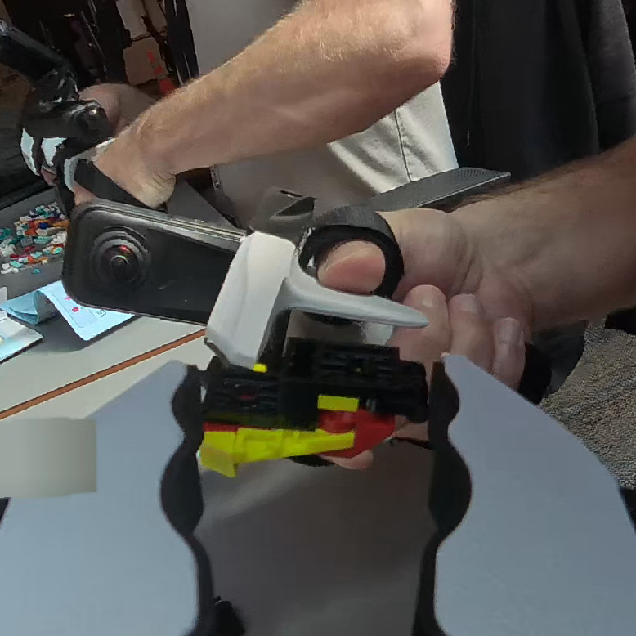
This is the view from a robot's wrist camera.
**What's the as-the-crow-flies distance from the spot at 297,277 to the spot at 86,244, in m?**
The spot at 86,244 lies at a distance from the spot at 297,277 of about 0.123 m.

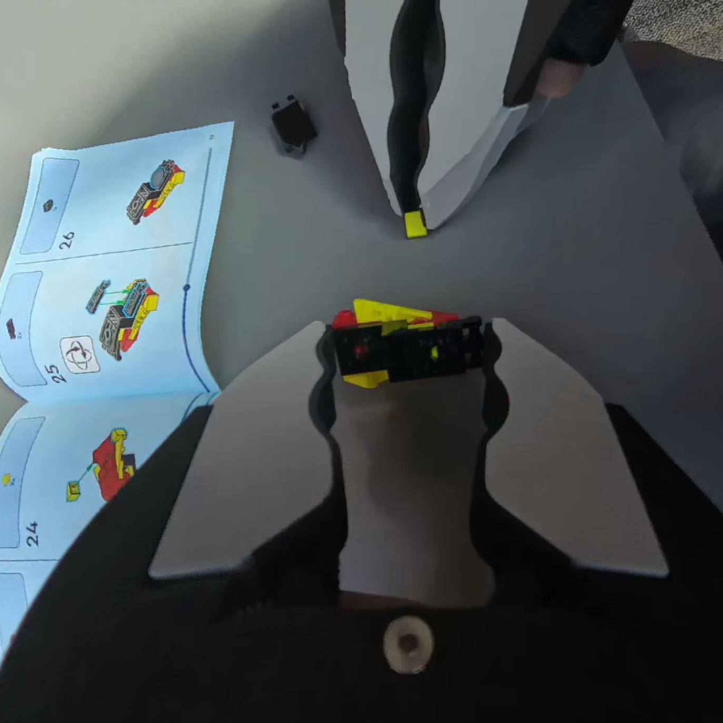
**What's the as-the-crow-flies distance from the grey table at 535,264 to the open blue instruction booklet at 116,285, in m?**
The open blue instruction booklet at 116,285 lies at a distance from the grey table at 535,264 of about 0.177 m.

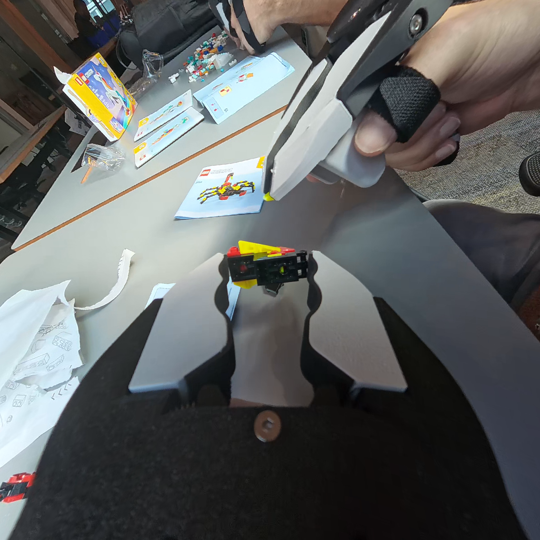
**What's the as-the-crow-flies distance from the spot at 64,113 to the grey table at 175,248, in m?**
The grey table at 175,248 lies at a distance from the spot at 64,113 of about 3.147 m.

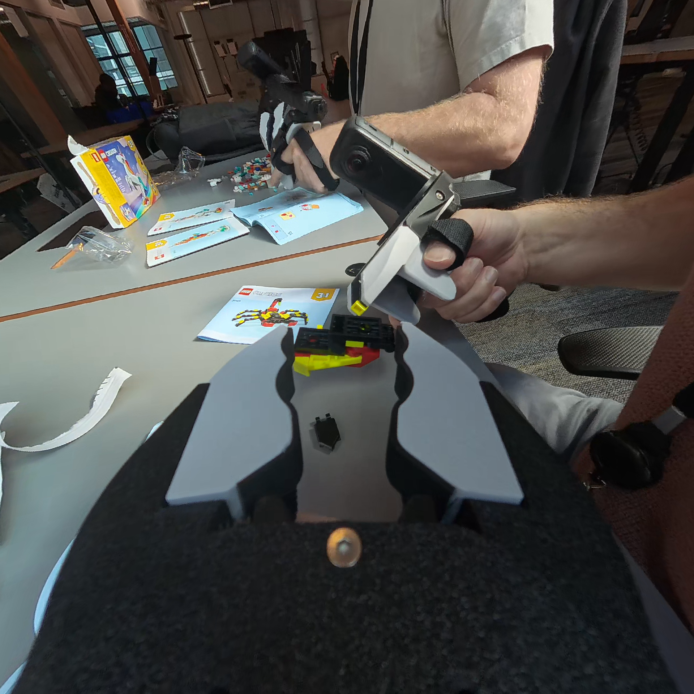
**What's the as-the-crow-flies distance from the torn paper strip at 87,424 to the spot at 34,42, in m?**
The spot at 34,42 lies at a distance from the torn paper strip at 87,424 of about 6.496 m.

